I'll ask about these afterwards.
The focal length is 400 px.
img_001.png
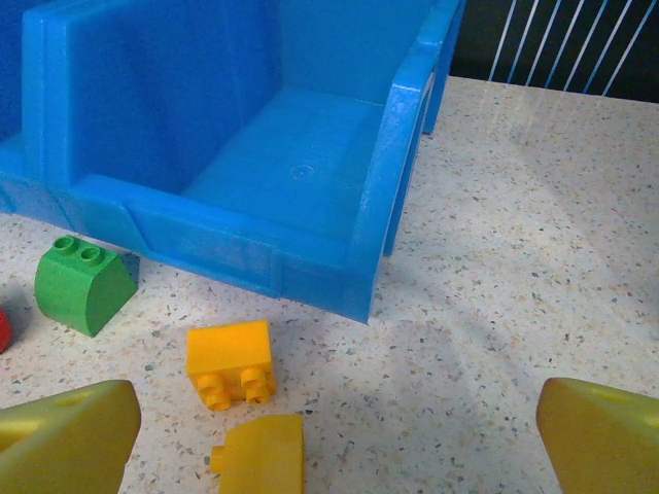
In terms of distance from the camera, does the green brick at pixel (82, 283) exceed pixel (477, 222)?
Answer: no
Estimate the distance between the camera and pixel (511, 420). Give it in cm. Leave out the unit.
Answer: 16.9
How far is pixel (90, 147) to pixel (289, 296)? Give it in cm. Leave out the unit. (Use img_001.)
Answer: 11.5
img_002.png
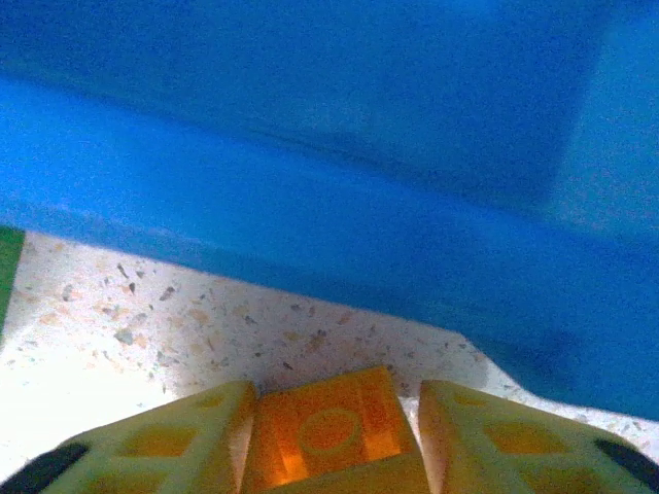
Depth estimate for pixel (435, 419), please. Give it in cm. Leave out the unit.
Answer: 7.7
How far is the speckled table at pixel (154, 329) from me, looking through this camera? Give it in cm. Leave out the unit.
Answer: 9.1
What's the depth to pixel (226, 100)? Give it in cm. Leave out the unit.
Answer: 8.0
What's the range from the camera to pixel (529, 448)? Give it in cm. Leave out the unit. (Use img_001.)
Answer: 16.1
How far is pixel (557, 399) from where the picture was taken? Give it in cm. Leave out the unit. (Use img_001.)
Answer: 8.6
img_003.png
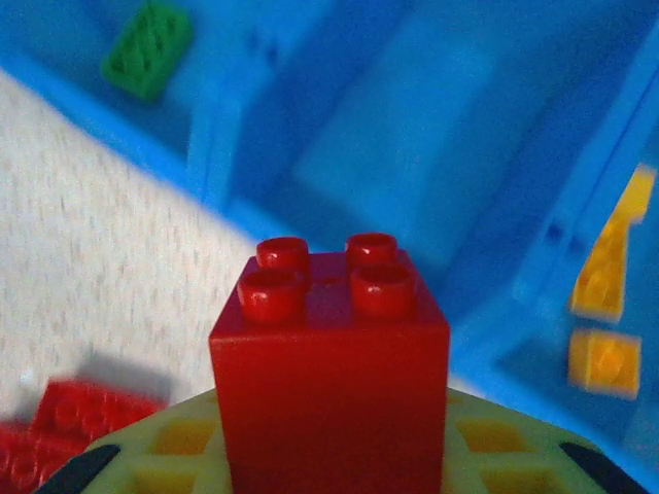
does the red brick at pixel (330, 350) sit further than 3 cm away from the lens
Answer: yes
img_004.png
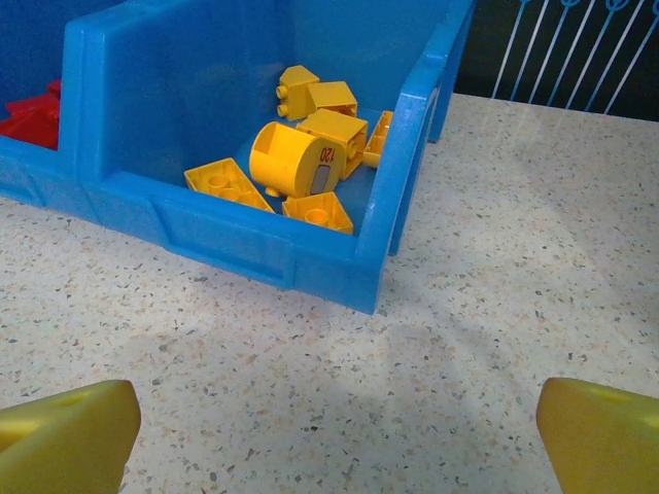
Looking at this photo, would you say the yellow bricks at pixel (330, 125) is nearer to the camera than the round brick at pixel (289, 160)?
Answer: no
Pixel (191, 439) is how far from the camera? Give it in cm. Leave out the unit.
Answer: 16.5
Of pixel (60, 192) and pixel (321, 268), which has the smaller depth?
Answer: pixel (321, 268)
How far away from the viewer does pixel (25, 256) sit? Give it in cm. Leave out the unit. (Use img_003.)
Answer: 26.0
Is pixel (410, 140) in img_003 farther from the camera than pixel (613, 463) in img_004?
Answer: yes
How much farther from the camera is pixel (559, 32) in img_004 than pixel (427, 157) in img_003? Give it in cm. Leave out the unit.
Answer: 7.9
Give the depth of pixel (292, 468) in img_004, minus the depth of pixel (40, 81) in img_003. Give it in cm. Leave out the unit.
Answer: -6.5
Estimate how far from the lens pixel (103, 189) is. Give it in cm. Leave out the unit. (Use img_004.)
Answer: 19.3
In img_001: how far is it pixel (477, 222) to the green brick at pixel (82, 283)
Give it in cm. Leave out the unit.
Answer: 21.6
